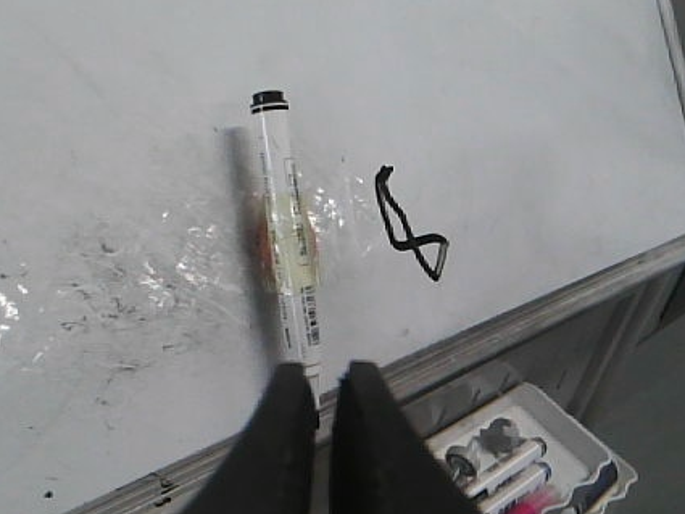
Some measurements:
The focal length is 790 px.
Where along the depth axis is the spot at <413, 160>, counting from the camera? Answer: 16.4 in.
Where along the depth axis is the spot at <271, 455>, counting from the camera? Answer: 3.4 in.
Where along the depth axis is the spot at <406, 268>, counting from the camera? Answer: 16.0 in.
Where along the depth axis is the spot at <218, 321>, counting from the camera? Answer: 12.8 in.
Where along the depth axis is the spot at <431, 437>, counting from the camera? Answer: 23.2 in.
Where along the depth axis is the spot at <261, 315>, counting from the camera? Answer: 13.4 in.
